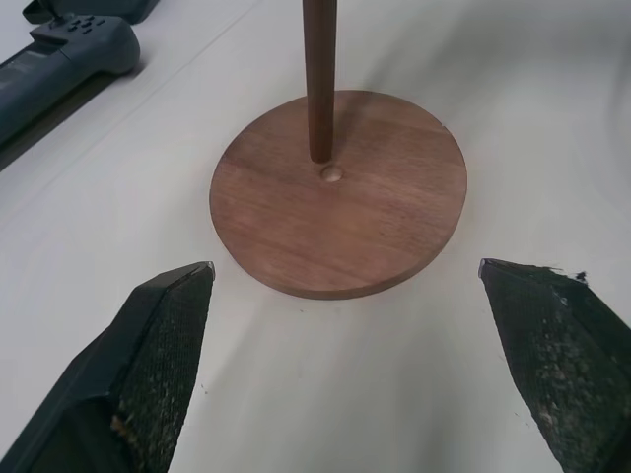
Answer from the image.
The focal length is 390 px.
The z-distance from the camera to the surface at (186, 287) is 84 millimeters.
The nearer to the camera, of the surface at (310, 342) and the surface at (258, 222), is the surface at (310, 342).
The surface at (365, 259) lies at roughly 181 millimeters from the camera.
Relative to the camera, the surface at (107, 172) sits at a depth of 256 millimeters.
